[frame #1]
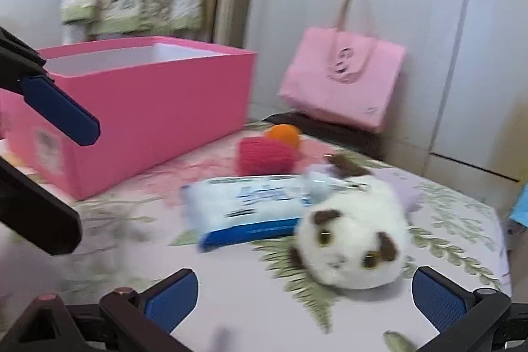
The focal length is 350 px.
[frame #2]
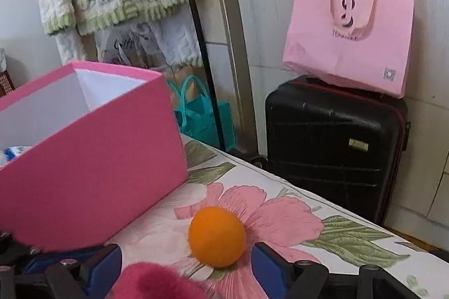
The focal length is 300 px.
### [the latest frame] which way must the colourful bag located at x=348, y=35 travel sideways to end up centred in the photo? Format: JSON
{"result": "left"}

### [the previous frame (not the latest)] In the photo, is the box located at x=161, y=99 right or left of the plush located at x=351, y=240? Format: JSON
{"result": "left"}

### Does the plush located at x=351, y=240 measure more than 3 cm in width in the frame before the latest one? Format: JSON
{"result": true}

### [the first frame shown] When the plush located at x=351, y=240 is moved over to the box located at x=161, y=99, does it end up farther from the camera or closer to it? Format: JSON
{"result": "farther"}

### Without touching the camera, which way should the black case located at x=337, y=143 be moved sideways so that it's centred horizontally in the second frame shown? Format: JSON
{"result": "left"}

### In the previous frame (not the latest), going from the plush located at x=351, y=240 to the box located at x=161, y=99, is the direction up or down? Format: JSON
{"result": "up"}

